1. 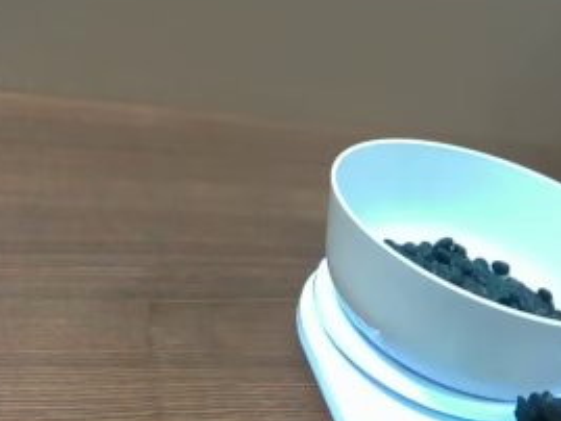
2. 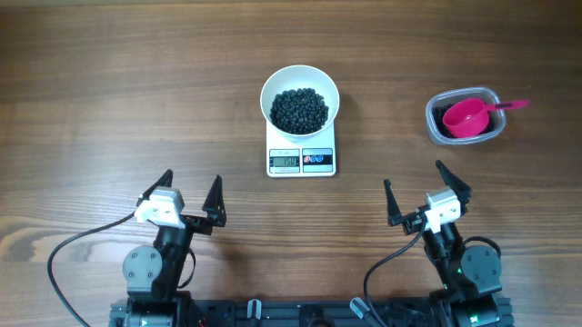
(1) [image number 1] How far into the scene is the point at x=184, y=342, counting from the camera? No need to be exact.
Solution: Around 14 inches.
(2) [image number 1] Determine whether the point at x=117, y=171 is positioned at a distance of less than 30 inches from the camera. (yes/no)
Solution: Yes.
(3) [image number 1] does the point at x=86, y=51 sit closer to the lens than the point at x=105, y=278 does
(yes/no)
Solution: No.
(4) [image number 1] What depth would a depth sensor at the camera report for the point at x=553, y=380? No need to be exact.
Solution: Around 12 inches.
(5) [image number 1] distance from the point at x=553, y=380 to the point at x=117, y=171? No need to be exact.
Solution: Around 13 inches.
